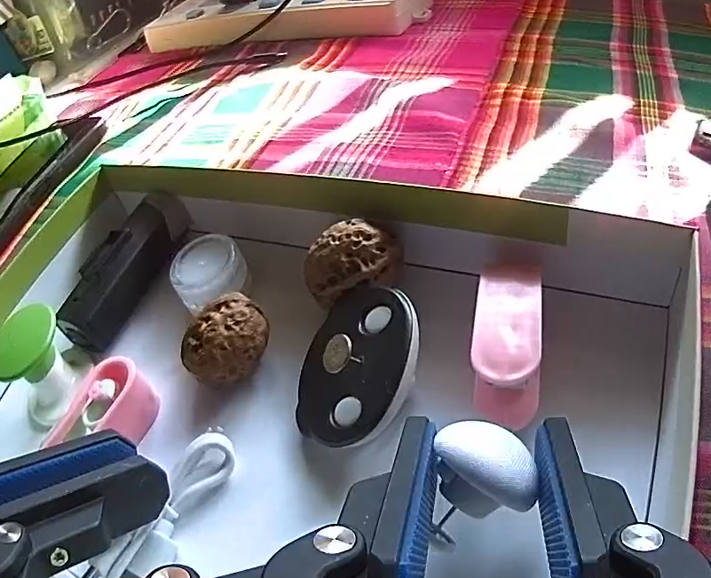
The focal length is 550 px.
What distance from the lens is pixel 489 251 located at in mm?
167

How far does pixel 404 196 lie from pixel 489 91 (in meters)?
0.14

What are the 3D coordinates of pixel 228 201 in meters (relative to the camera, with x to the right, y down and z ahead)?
(-0.050, -0.033, 0.206)

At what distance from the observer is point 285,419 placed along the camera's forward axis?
15.9 cm

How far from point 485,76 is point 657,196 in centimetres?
13.2

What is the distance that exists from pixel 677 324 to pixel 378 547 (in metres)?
0.10

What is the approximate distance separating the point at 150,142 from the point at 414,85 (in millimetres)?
161

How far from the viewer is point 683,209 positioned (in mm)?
181

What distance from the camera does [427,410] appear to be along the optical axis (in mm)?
150

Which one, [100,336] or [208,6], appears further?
[208,6]

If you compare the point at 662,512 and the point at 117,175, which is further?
the point at 117,175

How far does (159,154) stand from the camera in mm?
294

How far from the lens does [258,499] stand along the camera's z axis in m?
0.14

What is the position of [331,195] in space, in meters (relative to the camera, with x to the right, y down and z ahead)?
(-0.009, -0.031, 0.181)

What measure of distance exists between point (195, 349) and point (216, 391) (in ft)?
0.07

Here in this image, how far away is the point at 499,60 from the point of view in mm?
292

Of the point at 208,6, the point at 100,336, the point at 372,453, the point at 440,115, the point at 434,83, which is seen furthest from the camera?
the point at 208,6

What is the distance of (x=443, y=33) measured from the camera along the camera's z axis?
1.097 ft

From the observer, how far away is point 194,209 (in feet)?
0.72

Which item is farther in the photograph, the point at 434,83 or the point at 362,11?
the point at 362,11

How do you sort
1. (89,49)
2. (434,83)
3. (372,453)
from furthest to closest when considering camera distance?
(89,49), (434,83), (372,453)

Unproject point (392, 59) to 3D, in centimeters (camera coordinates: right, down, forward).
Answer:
(1.8, -14.0, 31.5)

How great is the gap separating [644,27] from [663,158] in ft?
0.56
